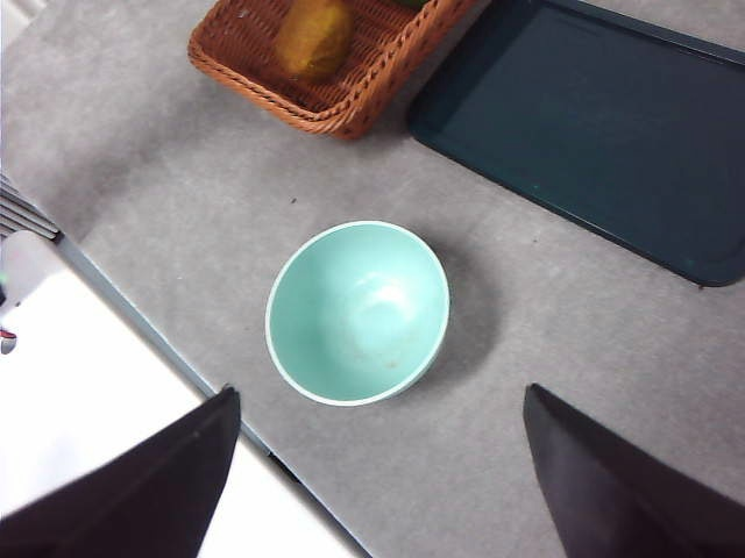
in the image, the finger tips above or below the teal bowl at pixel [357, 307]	below
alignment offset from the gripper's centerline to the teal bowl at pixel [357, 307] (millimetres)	18 to the left / 87 down
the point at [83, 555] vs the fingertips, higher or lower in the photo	lower
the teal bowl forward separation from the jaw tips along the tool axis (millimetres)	245
